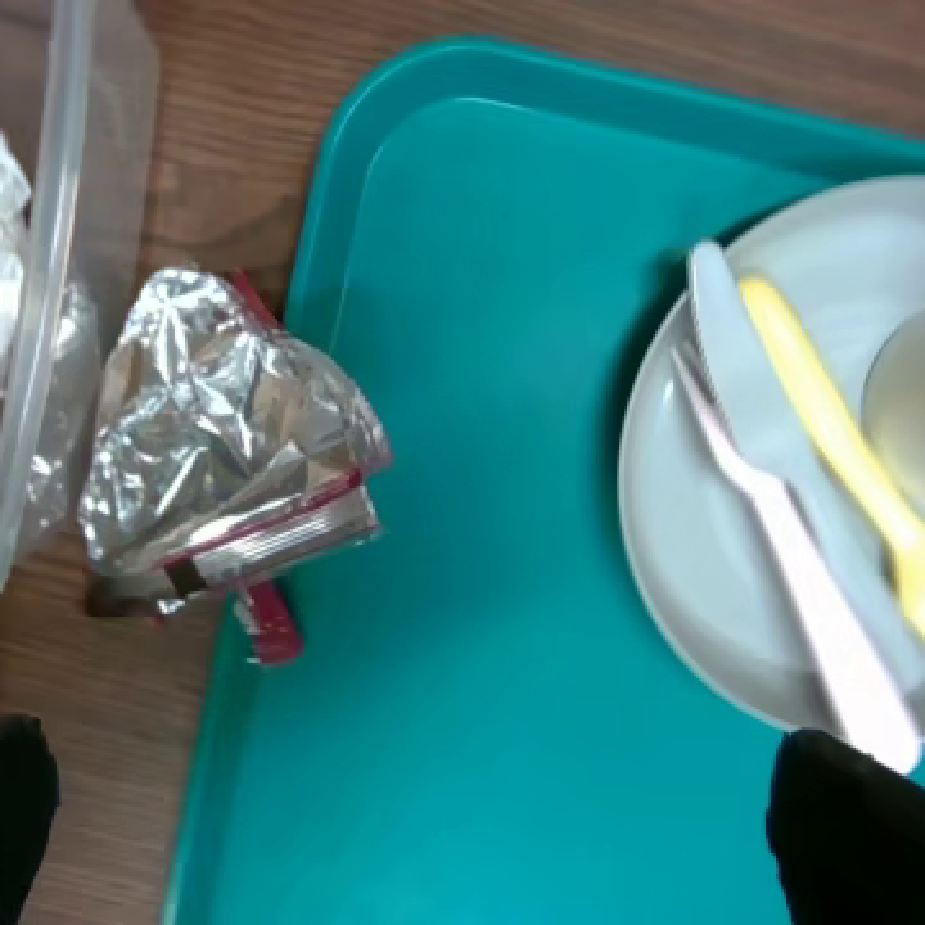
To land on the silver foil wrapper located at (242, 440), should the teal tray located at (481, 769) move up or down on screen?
up
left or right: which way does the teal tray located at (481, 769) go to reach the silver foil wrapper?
left
